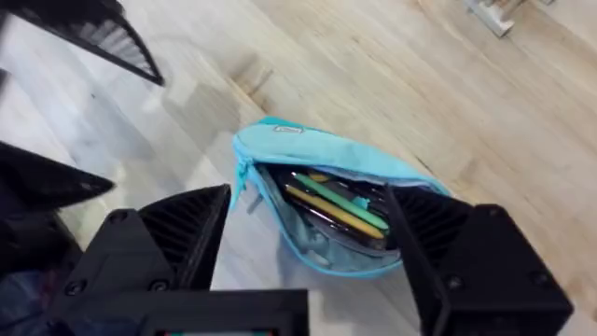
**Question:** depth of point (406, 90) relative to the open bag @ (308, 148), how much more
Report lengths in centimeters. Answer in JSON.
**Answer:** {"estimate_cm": 7.4}

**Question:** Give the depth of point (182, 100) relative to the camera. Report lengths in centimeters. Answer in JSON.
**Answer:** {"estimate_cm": 45.1}

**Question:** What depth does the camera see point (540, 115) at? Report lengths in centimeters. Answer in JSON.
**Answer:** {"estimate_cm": 38.0}

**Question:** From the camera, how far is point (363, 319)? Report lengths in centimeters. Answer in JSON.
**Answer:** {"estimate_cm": 37.0}

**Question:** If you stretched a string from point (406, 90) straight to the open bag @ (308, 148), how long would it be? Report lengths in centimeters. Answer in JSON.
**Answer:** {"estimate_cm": 15.8}

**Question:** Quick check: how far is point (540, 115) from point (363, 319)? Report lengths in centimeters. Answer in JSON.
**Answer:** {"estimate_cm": 29.9}

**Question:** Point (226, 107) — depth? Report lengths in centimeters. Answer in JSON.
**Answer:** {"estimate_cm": 44.0}

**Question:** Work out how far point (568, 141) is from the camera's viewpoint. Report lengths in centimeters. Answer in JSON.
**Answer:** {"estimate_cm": 37.0}

